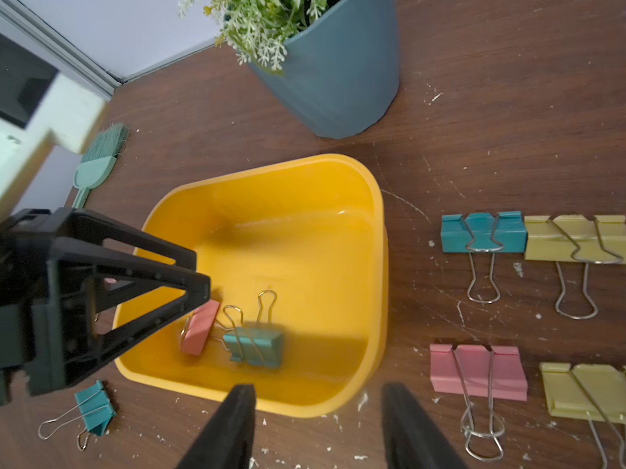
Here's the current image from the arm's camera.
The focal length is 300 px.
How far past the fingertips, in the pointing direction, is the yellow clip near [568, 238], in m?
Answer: 0.098m
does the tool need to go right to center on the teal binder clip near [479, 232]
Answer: yes
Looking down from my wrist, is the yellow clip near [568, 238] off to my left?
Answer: no
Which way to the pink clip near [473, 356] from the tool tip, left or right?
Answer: right
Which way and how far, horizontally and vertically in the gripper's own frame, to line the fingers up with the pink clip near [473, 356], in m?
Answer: right by 0.106m and down by 0.064m
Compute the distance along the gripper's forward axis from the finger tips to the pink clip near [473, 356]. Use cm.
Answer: 7.7cm
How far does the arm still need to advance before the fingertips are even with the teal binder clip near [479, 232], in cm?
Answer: 12.3cm
